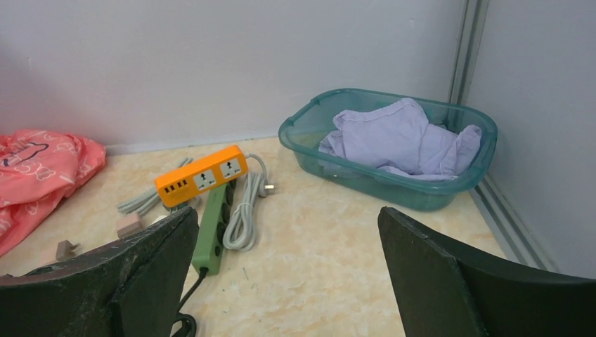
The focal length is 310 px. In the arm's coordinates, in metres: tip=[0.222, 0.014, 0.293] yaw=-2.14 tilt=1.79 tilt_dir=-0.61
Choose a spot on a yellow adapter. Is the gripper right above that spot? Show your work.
Yellow adapter: pixel (222, 166)
Going straight down, the gripper lands: below the image
Offset right in the image ≈ -0.156 m
Offset up in the image ≈ 0.326 m
Image right, in the arm's axes = (cos(yaw), sin(yaw)) = (cos(-2.14), sin(-2.14)) = (-0.539, -0.842)
Image up, in the arm's axes = (-sin(yaw), cos(yaw)) = (0.842, -0.539)
Move = offset right × image right + offset up × image up = -0.156 × (-0.539, -0.842) + 0.326 × (0.842, -0.539) = (0.359, -0.044) m
Target = tip + move = (0.222, 0.014) + (0.359, -0.044) = (0.581, -0.030) m
Distance to move = √(0.359² + (-0.044)²) = 0.362 m
Lined up (within 0.02 m)? 0.362 ≥ 0.02, so no
